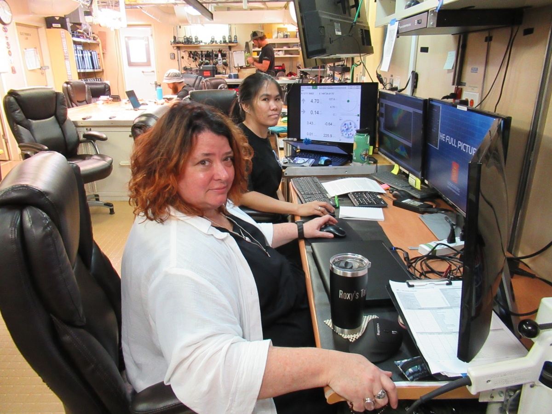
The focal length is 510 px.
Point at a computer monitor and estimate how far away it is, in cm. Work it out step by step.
Position in the image: (483, 242)
Opposite edges: (468, 361), (495, 119)
Size in pixels = √((495 − 468)² + (361 − 119)²) = 244 px
Real size ≈ 39.5 cm
Depth = focal length × real size / size in pixels = 510 × 39.5 / 244 = 82.6 cm
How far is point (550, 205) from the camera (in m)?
1.256
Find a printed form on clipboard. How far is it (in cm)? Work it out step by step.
Position in the image: (444, 324)
Opposite edges: (389, 284), (516, 358)
Size in pixels = √((516 − 389)² + (358 − 284)²) = 147 px
Real size ≈ 28.8 cm
Depth = focal length × real size / size in pixels = 510 × 28.8 / 147 = 99.9 cm
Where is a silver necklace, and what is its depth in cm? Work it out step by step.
Position in the image: (240, 233)
Opposite edges: (203, 215), (270, 255)
Size in pixels = √((270 − 203)² + (255 − 215)²) = 78 px
Real size ≈ 20.5 cm
Depth = focal length × real size / size in pixels = 510 × 20.5 / 78 = 134.0 cm
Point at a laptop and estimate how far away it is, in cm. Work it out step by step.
Position in the image: (376, 271)
Opposite edges: (311, 244), (405, 281)
Size in pixels = √((405 − 311)² + (281 − 244)²) = 101 px
Real size ≈ 25.1 cm
Depth = focal length × real size / size in pixels = 510 × 25.1 / 101 = 126.7 cm
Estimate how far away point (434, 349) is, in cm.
95.7
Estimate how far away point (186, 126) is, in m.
1.151
